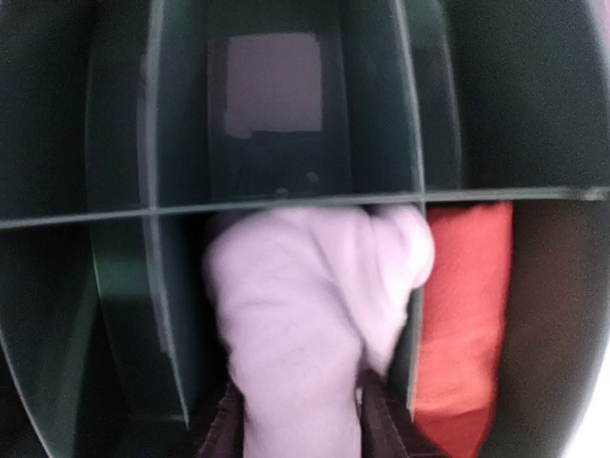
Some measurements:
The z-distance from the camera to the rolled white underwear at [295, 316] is 0.066 metres.
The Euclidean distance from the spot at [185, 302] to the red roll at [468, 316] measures 0.088 metres.
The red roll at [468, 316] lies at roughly 0.096 metres from the camera.
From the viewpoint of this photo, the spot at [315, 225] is 0.071 metres away.
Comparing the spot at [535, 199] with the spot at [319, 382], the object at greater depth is the spot at [535, 199].
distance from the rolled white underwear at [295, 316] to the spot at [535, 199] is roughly 0.093 metres
